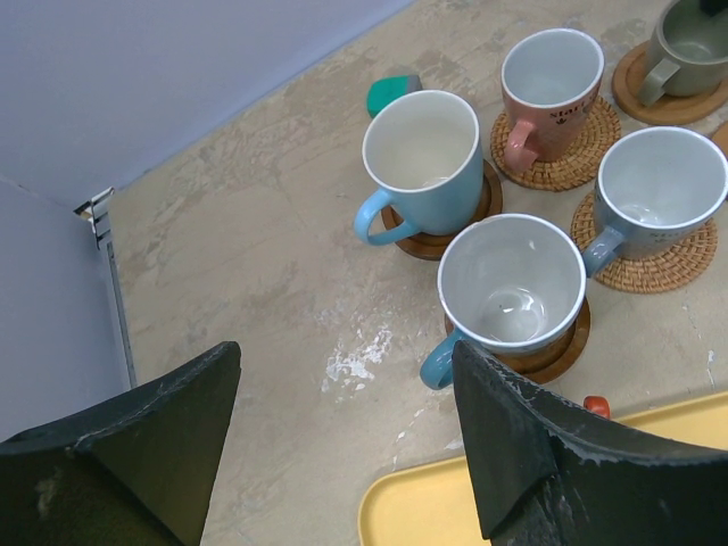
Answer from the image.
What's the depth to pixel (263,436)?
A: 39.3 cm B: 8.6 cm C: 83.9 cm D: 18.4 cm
A: 39.3 cm
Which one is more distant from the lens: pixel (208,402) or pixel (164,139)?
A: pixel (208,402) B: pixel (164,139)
B: pixel (164,139)
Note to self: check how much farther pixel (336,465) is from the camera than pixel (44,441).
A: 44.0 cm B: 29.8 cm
B: 29.8 cm
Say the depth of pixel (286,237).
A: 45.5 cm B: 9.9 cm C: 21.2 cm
A: 45.5 cm
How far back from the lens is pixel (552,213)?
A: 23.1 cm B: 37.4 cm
B: 37.4 cm
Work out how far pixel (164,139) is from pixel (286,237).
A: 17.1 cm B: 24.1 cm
B: 24.1 cm
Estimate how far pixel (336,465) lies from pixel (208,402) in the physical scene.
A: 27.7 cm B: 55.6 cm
A: 27.7 cm
